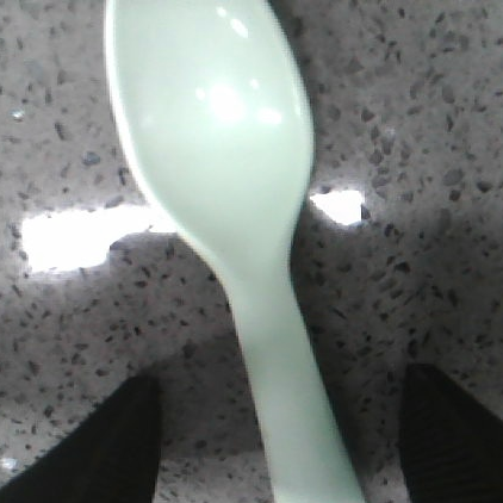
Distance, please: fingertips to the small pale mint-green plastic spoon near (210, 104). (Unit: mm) 62mm
